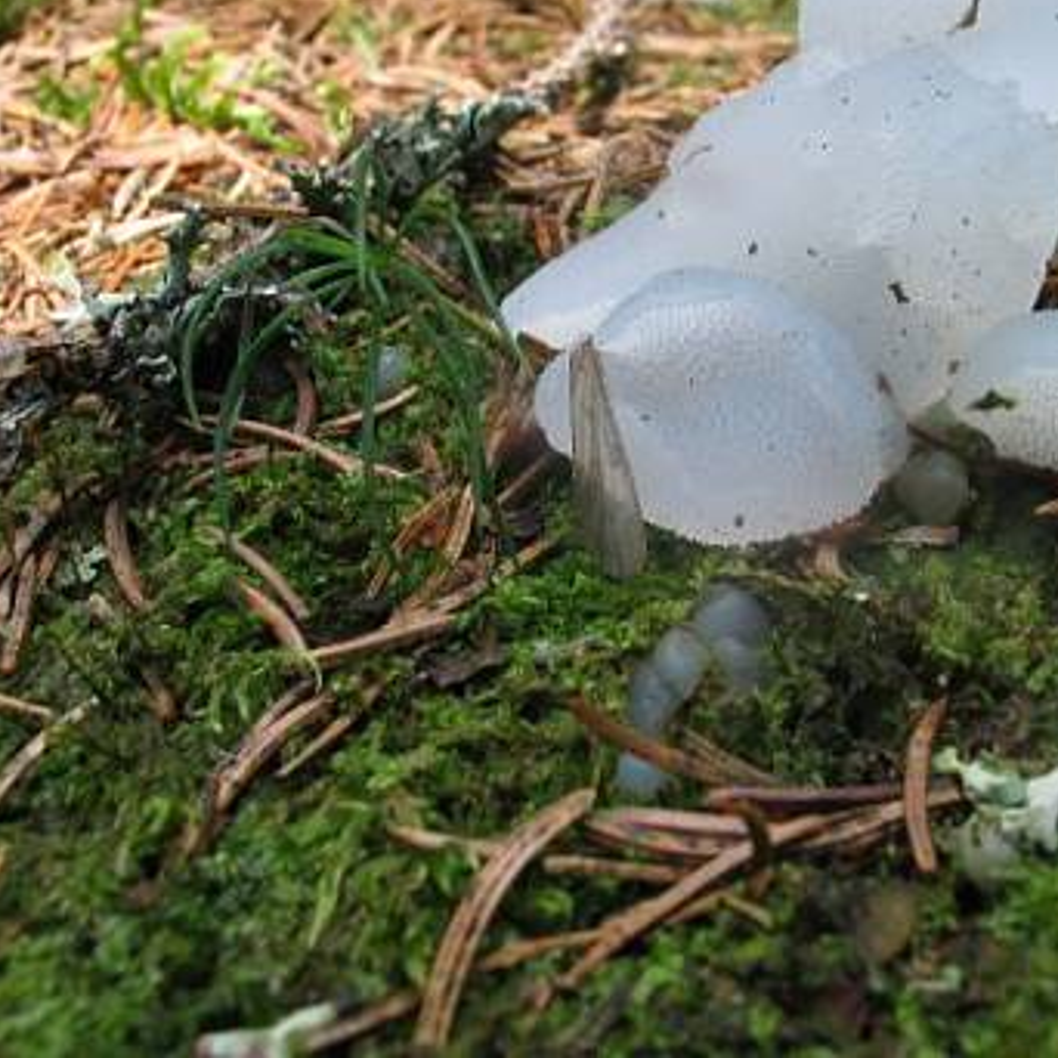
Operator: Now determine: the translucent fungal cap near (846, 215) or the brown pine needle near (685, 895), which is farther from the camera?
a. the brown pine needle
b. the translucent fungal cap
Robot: b. the translucent fungal cap
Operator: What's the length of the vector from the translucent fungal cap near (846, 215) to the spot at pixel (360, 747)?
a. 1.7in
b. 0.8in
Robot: a. 1.7in
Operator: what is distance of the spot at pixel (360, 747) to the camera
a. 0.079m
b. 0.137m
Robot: b. 0.137m
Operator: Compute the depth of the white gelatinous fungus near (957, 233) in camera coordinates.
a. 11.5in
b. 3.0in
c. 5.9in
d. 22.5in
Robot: c. 5.9in
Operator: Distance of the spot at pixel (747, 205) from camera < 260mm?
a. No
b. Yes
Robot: b. Yes
